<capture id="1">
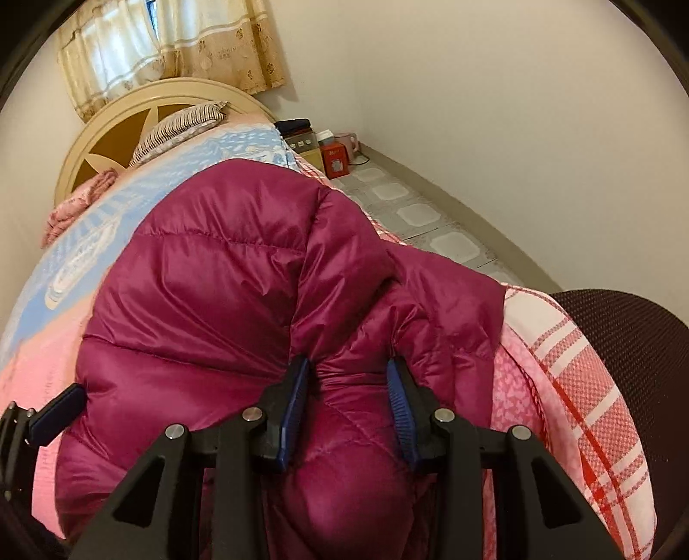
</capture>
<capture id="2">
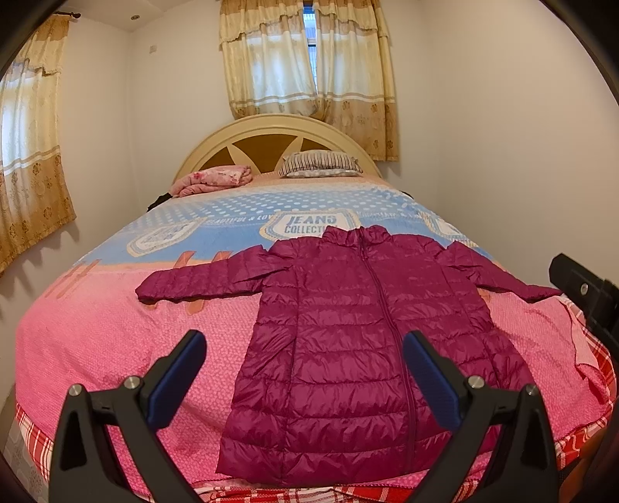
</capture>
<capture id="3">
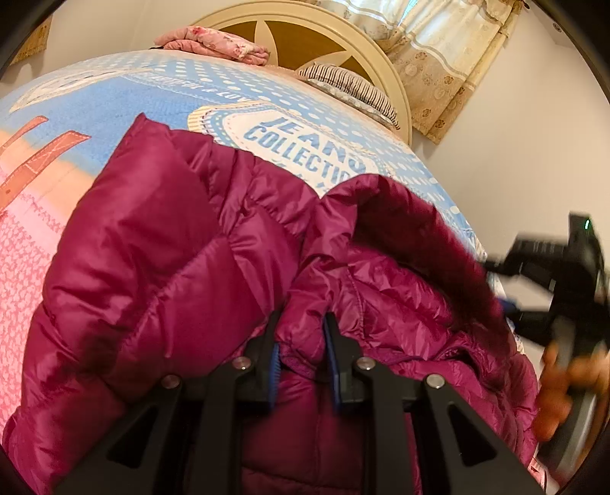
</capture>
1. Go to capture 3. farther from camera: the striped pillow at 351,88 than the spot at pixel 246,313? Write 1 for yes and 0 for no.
1
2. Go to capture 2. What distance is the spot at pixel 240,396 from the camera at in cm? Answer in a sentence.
The estimated depth of the spot at pixel 240,396 from the camera is 25.1 centimeters.
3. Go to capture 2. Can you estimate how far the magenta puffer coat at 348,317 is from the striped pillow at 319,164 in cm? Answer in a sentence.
Going straight from the striped pillow at 319,164 to the magenta puffer coat at 348,317 covers 147.7 centimeters.
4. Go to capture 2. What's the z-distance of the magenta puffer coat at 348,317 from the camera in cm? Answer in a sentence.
The magenta puffer coat at 348,317 is at a depth of 35.4 centimeters.
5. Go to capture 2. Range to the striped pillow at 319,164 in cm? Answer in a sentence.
The camera sees the striped pillow at 319,164 at a depth of 159.5 centimeters.
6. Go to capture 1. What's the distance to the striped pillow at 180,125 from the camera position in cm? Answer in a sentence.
Along the camera's viewing axis, the striped pillow at 180,125 is 97.5 centimeters out.
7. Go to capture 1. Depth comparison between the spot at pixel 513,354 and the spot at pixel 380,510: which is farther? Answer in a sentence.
As for the spot at pixel 513,354 and the spot at pixel 380,510, the farther away is the spot at pixel 513,354.
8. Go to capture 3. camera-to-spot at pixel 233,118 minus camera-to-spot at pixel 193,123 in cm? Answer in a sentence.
Relative to the camera, the spot at pixel 233,118 is deeper than the spot at pixel 193,123 by 4.7 centimeters.
